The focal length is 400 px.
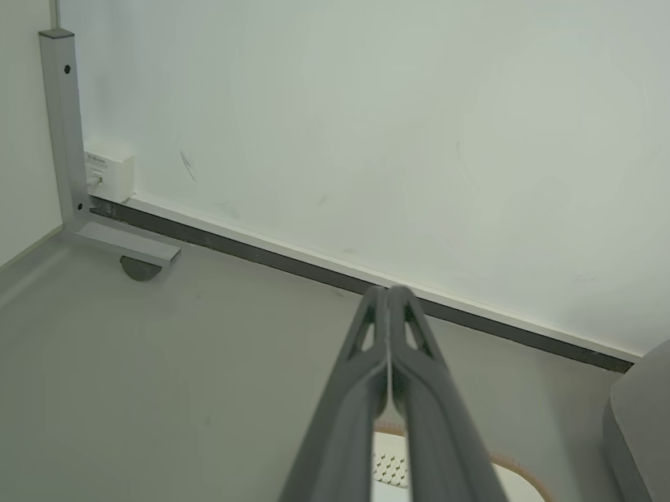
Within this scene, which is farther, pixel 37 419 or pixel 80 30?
pixel 80 30

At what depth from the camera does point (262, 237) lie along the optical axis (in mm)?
859

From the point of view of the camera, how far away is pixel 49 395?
1.846 feet

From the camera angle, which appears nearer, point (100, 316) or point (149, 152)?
point (100, 316)

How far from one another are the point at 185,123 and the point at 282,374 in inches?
19.26

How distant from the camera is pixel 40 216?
66.2 centimetres

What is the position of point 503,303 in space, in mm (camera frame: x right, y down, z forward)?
(377, 118, 840)

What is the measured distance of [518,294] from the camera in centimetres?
81.9

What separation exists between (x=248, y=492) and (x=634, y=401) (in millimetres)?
614

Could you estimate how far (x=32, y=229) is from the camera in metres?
0.654

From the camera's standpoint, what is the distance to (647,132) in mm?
607

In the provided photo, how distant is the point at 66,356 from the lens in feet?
2.021

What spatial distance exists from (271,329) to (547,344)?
632mm

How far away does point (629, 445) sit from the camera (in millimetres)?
561

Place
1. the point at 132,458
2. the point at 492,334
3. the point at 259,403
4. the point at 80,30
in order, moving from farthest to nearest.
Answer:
the point at 492,334
the point at 80,30
the point at 259,403
the point at 132,458

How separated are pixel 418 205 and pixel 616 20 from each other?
42.2 centimetres

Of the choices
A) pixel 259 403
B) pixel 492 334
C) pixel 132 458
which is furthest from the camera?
pixel 492 334

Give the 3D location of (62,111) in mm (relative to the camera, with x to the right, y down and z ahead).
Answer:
(-395, -203, 613)

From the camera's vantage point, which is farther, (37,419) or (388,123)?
(388,123)

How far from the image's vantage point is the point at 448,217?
0.757 meters

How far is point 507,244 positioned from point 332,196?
36.4cm

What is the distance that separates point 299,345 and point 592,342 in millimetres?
672

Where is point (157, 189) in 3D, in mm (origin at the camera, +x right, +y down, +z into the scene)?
(-359, -125, 847)
